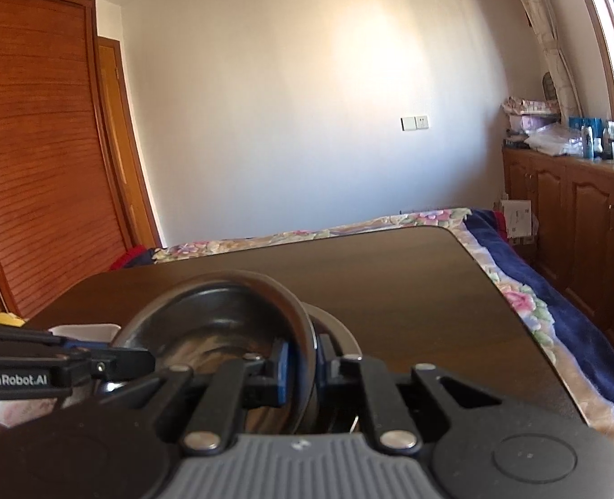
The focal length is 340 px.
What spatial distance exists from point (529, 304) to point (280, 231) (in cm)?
178.9

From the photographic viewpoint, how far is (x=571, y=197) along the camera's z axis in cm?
114.1

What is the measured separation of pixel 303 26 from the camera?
1.799 m

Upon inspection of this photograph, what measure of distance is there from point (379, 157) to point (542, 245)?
3.666 ft

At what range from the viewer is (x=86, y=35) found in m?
1.032

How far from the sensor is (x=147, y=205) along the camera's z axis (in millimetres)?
2271

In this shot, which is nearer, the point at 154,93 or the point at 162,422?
the point at 162,422

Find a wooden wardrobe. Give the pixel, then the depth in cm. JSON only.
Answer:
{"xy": [30, 149], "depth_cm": 83.0}

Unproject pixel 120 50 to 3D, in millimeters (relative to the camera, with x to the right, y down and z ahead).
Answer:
(-1409, -1546, 1928)

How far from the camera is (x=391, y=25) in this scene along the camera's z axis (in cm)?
171.4

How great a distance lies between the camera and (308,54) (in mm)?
1863

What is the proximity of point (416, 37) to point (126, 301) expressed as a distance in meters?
2.133

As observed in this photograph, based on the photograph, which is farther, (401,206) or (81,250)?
(401,206)

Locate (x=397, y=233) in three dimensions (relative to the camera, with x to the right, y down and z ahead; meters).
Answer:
(0.129, -0.024, 0.462)

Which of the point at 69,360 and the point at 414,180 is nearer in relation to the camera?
the point at 69,360

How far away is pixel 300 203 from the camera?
2191 millimetres

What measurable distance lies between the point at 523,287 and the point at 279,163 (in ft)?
5.611

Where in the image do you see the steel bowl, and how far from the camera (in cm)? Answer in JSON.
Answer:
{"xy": [220, 316], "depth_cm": 17.6}

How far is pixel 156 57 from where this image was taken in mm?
1982
